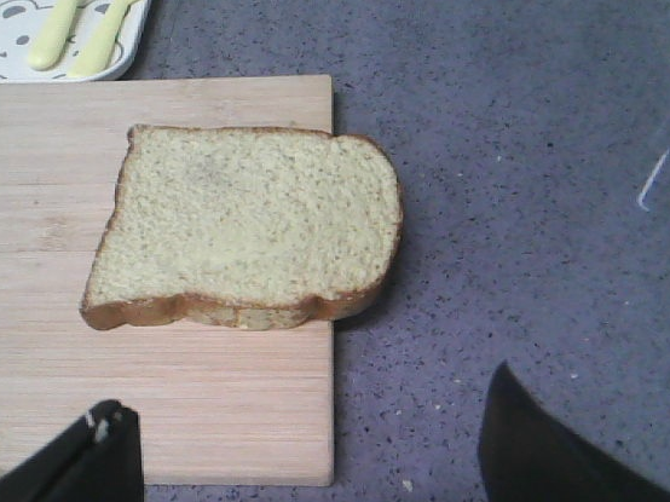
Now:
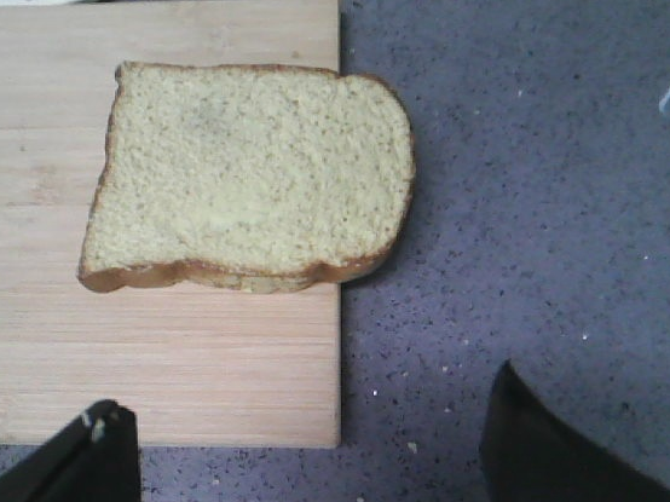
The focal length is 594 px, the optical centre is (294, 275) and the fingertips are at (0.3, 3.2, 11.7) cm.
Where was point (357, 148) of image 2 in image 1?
[348, 196]
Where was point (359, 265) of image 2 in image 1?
[351, 299]
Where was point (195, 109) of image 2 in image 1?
[199, 164]
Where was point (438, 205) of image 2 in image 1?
[426, 255]
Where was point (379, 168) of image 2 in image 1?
[368, 213]
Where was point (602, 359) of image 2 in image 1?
[593, 398]
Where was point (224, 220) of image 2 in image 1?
[223, 259]
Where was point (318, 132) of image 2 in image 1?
[312, 183]
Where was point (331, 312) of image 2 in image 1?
[325, 348]
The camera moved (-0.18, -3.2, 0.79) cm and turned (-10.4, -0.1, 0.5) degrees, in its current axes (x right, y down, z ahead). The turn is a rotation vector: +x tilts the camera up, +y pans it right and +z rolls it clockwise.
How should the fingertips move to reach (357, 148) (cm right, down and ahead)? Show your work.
Same point in image 1: (348, 196)
Lens distortion: small
With the camera's turn undone = (348, 196) rotated by (10.4, 0.1, -0.5) degrees = (350, 82)
Shift in y = 82 − 148 = -66 px
Pixels from centre = 82 − 275 = -193 px
Depth = (focal length × move down − pixels from centre × move ahead) / shift = (594 × (-3.2) − (-193) × 0.79) / (-66) = (-1900.8 − (-152.47)) / (-66) = -1748.33 / (-66) = 26.5 cm
Right of the camera = (x − centre x) × depth / focal length = (357 − 294) × 26.5 / 594 = 2.8 cm
Down from the camera = (y − centre y) × depth / focal length = (148 − 275) × 26.5 / 594 = -5.7 cm
Offset = (right, down, depth) − fingertips = (2.8, -5.7, 26.5) − (0.3, 3.2, 11.7) = (2.5, -8.9, 14.8) cm
Would closing now pinch that exact spot? no
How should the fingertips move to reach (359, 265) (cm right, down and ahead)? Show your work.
Same point in image 1: (351, 299)
Lens distortion: small
With the camera's turn undone = (351, 299) rotated by (10.4, 0.1, -0.5) degrees = (352, 190)
Shift in y = 190 − 265 = -75 px
Pixels from centre = 190 − 275 = -85 px
Depth = (focal length × move down − pixels from centre × move ahead) / shift = (594 × (-3.2) − (-85) × 0.79) / (-75) = (-1900.8 − (-67.15)) / (-75) = -1833.65 / (-75) = 24.4 cm
Right of the camera = (x − centre x) × depth / focal length = (359 − 294) × 24.4 / 594 = 2.7 cm
Down from the camera = (y − centre y) × depth / focal length = (265 − 275) × 24.4 / 594 = -0.4 cm
Offset = (right, down, depth) − fingertips = (2.7, -0.4, 24.4) − (0.3, 3.2, 11.7) = (2.4, -3.6, 12.7) cm
Would closing now pinch that exact spot? no
